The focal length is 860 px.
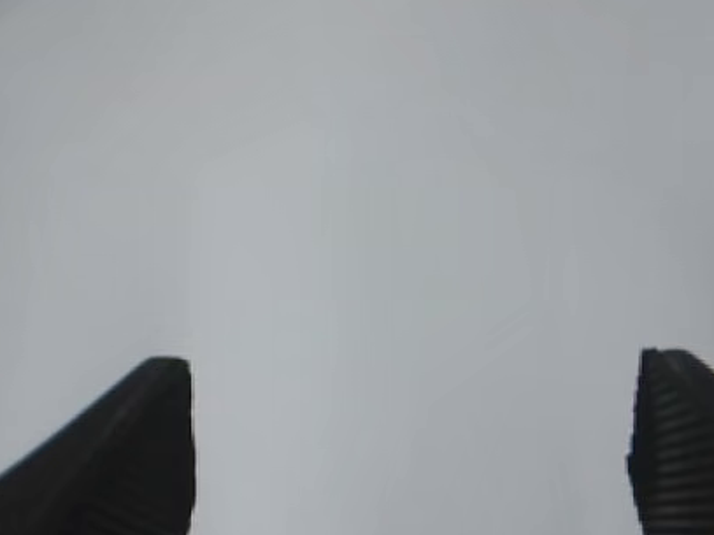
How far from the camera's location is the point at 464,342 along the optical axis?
1.294ft

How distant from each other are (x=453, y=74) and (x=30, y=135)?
231mm

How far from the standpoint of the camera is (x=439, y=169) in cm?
45.3

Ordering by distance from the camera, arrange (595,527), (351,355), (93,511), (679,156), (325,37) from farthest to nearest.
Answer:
(325,37)
(679,156)
(351,355)
(595,527)
(93,511)

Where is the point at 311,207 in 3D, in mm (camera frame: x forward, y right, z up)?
(440, -23, 30)

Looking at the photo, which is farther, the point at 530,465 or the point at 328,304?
the point at 328,304

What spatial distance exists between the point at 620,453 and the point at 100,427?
1.003 feet

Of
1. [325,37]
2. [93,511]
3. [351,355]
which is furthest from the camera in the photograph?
[325,37]

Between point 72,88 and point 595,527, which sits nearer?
point 595,527

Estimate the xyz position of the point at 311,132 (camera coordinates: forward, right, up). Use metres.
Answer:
(0.469, -0.025, 0.073)

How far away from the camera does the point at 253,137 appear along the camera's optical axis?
1.534 ft

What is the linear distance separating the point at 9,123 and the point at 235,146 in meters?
0.12

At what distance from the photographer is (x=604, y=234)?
1.400 ft

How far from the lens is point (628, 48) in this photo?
504 millimetres

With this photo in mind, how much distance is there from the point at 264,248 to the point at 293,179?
0.05m

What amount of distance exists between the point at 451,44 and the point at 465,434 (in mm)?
247

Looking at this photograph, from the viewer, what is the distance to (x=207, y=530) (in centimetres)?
35.1

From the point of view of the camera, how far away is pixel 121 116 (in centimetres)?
47.7

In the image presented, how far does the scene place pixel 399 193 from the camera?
444mm

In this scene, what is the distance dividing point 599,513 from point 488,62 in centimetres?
26.7

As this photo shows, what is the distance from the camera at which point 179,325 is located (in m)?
0.40

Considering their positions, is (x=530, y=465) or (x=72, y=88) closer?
(x=530, y=465)

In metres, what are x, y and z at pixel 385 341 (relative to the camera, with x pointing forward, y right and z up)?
(0.396, 0.013, -0.034)
